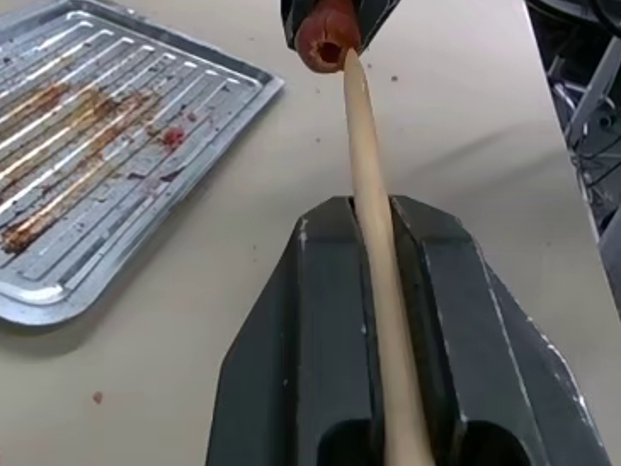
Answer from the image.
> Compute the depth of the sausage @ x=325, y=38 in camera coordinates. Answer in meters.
0.163 meters.
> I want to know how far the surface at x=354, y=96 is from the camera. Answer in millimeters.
143 millimeters.
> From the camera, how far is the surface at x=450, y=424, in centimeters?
6.3 centimeters.
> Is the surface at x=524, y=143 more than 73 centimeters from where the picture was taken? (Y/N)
N.
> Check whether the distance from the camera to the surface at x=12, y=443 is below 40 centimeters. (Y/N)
Y.
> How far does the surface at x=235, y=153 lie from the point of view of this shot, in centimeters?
31.5 centimeters.
